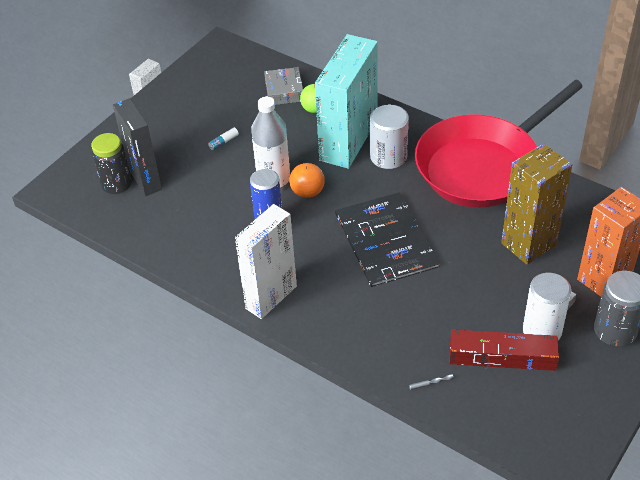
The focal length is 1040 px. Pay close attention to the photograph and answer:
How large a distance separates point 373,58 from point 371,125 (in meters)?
0.132

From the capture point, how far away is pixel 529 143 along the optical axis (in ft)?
6.697

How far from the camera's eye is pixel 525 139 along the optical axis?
205.0 cm

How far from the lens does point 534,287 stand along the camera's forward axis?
169.4 centimetres

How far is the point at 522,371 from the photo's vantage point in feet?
5.684

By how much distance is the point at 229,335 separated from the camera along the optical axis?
2914 millimetres

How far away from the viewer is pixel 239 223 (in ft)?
6.502

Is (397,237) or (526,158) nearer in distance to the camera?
(526,158)

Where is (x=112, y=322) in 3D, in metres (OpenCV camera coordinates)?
(-0.590, 0.235, 2.962)

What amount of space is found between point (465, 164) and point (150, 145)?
24.21 inches

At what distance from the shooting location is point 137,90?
129.50 inches

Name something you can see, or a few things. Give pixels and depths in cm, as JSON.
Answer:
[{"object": "battery", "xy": [223, 138], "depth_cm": 211.8}]

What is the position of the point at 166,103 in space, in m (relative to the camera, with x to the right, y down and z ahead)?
(-0.328, -0.291, 2.223)

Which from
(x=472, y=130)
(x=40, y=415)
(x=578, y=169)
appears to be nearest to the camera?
(x=472, y=130)

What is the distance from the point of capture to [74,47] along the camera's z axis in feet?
12.519

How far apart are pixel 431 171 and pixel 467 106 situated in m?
1.525

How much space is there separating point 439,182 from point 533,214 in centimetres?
28.1

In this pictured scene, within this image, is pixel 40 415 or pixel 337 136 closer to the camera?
pixel 337 136
